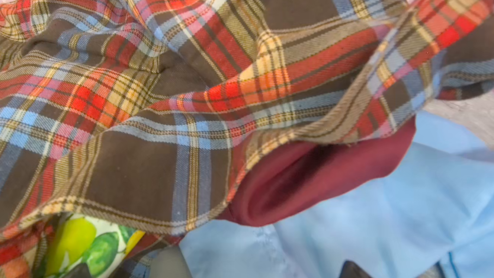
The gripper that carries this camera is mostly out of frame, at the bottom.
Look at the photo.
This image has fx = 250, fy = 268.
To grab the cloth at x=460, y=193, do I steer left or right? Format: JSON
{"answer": "right"}
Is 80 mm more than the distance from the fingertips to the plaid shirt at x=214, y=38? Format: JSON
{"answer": false}
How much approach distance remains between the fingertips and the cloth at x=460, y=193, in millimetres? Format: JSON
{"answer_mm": 52}
